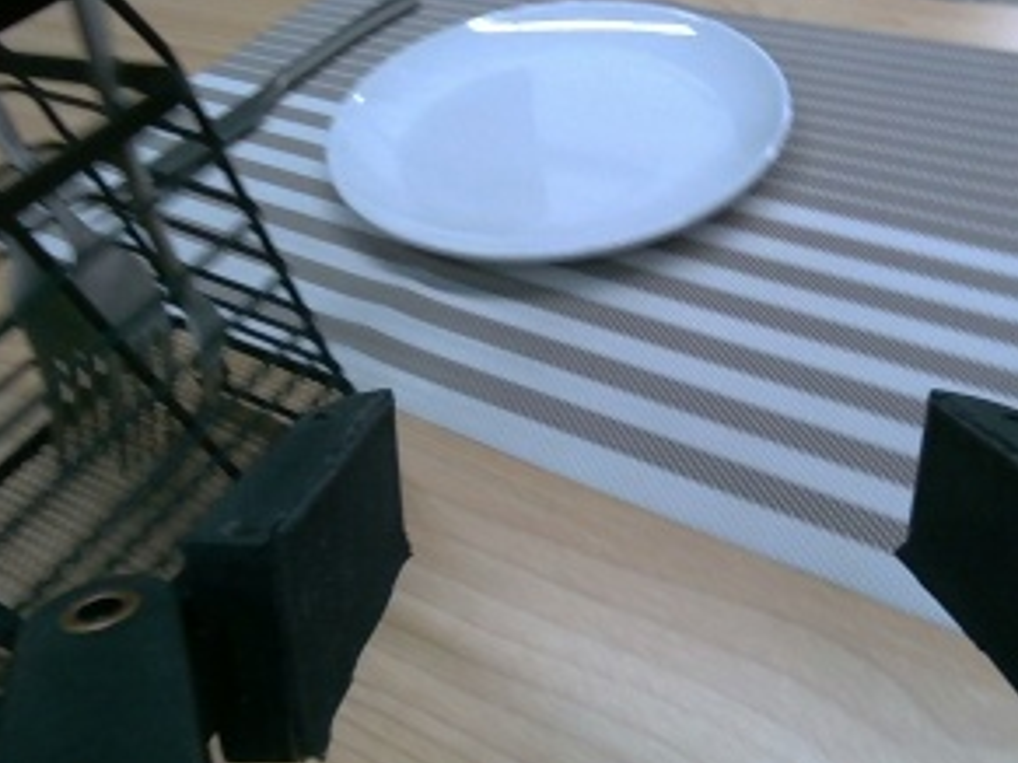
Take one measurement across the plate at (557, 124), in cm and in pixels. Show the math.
True size ≈ 19.8 cm
Edges: (330, 131), (788, 131)
Apparent size = 788 − 330 = 458 px
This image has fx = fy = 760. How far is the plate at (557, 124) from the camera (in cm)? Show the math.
Distance = focal length × true size ÷ apparent size = 760 × 19.8 ÷ 458 = 32.9 cm
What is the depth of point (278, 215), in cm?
33.1
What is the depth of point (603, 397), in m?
0.25
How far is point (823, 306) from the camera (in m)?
0.27
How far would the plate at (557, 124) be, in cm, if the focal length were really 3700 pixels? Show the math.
Distance = focal length × true size ÷ apparent size = 3700 × 19.8 ÷ 458 = 160.0 cm
